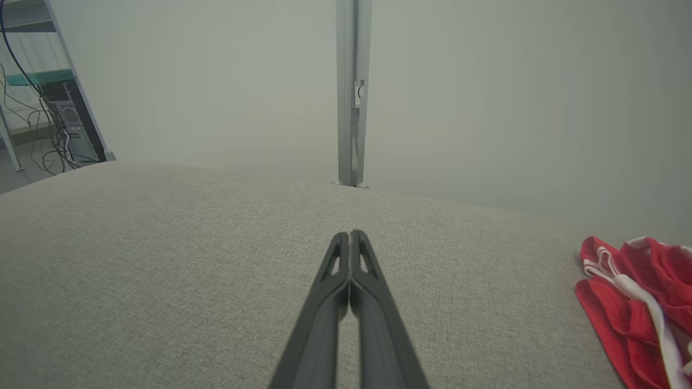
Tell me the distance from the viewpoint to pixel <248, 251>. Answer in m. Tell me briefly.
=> Measured from the camera, pixel <248, 251> is 0.276 metres away.
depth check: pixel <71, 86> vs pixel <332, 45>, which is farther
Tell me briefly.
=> Of pixel <71, 86> and pixel <332, 45>, the camera is farther from pixel <71, 86>.
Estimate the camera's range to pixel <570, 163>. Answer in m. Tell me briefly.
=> Relative to the camera, pixel <570, 163> sits at a depth of 0.551 metres.
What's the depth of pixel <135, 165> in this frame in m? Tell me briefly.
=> Pixel <135, 165> lies at roughly 0.529 metres from the camera.
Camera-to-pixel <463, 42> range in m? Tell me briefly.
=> Pixel <463, 42> lies at roughly 0.519 metres from the camera.
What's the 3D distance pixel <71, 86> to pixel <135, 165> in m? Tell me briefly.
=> The straight-line distance between pixel <71, 86> and pixel <135, 165> is 1.190 metres.
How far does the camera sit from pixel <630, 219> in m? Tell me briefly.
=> The distance between the lens and pixel <630, 219> is 0.555 metres.
